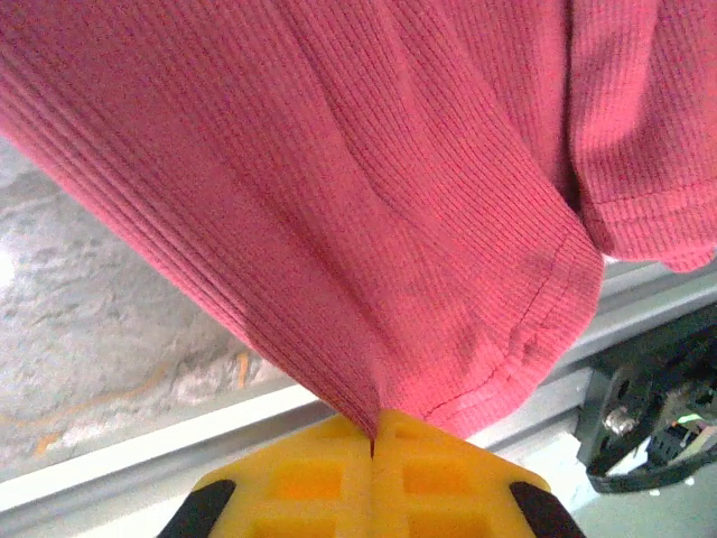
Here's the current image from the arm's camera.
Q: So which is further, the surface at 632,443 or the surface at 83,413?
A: Between the surface at 632,443 and the surface at 83,413, the more distant from the lens is the surface at 632,443.
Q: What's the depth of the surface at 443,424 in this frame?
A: Seen from the camera, the surface at 443,424 lies at a depth of 13.1 cm.
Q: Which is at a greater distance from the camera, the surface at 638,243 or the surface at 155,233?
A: In this photo, of the surface at 638,243 and the surface at 155,233, the more distant one is the surface at 638,243.
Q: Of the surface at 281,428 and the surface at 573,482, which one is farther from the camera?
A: Of the surface at 573,482 and the surface at 281,428, the one with the larger depth is the surface at 573,482.
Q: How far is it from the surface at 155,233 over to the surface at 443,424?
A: A straight line from the surface at 155,233 to the surface at 443,424 would be 9.8 cm long.
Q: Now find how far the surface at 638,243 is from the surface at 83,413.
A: Taking depth into account, the surface at 83,413 and the surface at 638,243 are 14.7 cm apart.
